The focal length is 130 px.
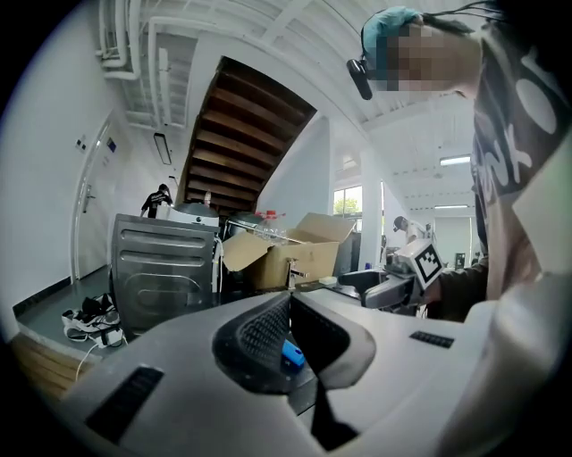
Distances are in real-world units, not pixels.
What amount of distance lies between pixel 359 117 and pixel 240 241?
2.259 meters

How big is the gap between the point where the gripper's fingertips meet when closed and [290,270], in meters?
0.628

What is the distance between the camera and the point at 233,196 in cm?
233.5

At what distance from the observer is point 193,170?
171.1cm

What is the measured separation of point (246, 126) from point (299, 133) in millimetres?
736

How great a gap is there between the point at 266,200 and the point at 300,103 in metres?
1.616

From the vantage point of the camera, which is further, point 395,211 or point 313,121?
point 395,211

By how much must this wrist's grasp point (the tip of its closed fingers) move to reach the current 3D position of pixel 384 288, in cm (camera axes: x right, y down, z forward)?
(13.5, 3.7, 5.4)

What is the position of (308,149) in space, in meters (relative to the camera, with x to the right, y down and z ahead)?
(0.287, -1.065, 1.669)

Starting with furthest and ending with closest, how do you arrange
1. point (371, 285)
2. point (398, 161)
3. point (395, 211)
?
point (395, 211) → point (398, 161) → point (371, 285)

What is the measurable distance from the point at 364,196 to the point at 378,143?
1.139 meters

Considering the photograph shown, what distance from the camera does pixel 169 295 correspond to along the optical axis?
48.6cm

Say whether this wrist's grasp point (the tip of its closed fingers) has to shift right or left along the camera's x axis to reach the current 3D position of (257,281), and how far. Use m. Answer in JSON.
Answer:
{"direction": "left", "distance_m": 0.204}

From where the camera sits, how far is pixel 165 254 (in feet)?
1.627

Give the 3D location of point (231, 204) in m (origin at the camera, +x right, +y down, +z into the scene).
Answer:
(-1.083, -0.445, 2.489)

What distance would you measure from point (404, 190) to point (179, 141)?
20.201 ft

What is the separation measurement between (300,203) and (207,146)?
152.2cm

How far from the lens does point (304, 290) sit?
714 millimetres

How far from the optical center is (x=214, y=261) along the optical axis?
0.651 metres

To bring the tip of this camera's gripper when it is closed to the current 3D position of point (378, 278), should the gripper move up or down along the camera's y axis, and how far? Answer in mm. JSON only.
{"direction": "down", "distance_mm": 57}

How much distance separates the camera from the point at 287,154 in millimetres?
2064

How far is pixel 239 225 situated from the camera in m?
1.132

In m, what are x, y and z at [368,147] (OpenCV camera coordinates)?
(1.288, -1.277, 1.771)

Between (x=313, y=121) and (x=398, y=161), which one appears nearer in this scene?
(x=313, y=121)

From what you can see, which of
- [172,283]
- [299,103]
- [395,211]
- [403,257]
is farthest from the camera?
[395,211]

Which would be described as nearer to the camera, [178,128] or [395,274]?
[395,274]

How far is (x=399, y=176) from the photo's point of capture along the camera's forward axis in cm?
265.1
